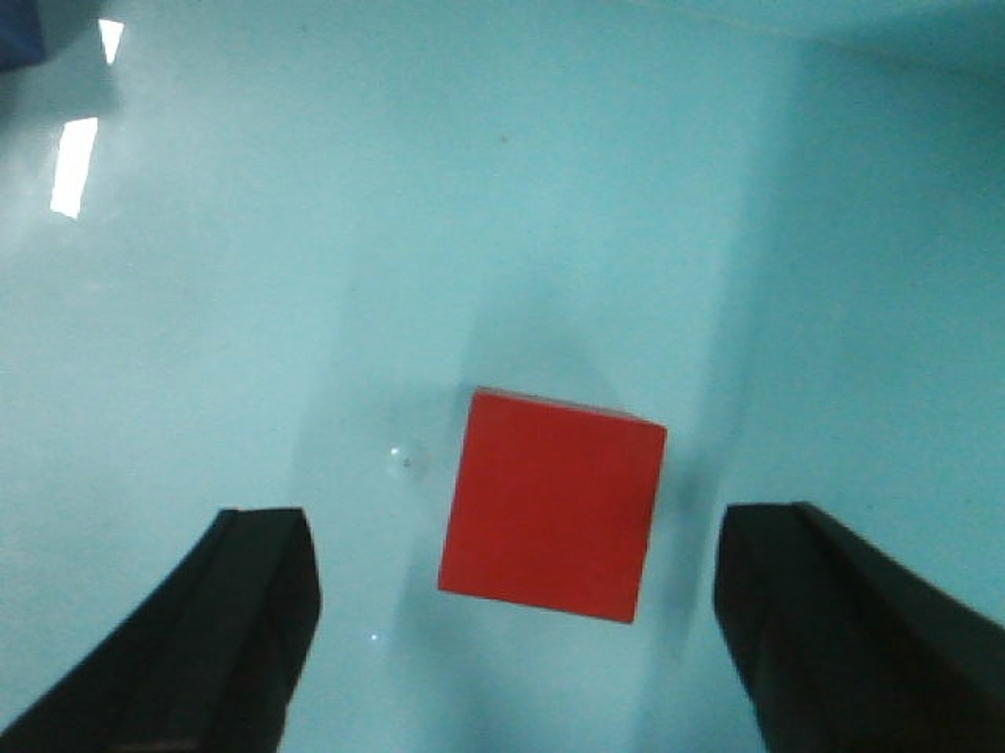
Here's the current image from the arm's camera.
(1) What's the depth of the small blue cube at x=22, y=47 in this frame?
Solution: About 165 mm
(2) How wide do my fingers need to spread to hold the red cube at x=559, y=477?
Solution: About 35 mm
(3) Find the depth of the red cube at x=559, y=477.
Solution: About 136 mm
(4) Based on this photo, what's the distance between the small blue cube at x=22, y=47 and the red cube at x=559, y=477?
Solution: About 144 mm
